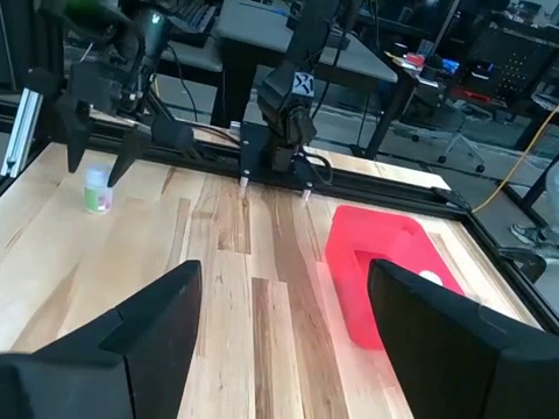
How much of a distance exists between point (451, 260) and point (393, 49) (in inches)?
98.61

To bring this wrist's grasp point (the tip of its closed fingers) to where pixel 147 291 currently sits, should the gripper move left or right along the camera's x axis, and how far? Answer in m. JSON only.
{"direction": "left", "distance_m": 0.032}

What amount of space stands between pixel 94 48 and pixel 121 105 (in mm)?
63

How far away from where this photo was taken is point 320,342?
15.80 inches

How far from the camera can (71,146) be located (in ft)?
1.323

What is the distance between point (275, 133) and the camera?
60.8 cm

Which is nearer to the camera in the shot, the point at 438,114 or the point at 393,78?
the point at 393,78

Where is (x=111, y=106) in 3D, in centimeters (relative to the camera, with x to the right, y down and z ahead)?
(-17.6, -10.8, 38.3)

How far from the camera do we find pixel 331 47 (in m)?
1.011

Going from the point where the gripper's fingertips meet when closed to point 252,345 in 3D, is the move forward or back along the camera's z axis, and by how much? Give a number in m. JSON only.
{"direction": "forward", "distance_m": 0.265}

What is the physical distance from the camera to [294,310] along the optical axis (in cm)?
42.8

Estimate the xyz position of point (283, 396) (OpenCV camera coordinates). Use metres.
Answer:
(0.003, 0.169, 0.341)

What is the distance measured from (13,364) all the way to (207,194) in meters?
0.535

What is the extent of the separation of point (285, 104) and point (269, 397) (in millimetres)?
390

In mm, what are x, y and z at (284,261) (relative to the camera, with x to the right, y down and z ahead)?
(6, 67, 490)

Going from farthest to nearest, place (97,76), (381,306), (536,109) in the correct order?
(536,109) > (97,76) > (381,306)

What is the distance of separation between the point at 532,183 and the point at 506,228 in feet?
3.199

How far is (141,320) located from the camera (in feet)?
0.222

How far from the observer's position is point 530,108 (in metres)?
2.297

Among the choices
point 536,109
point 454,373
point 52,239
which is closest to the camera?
point 454,373

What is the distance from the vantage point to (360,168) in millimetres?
778

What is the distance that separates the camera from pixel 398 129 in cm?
359.6

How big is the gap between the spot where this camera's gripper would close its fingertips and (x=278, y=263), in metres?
0.377

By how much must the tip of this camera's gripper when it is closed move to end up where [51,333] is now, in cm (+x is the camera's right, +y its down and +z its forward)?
(-20.6, 9.1, 21.1)

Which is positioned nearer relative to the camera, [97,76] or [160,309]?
[160,309]

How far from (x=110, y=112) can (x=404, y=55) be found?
8.544 feet
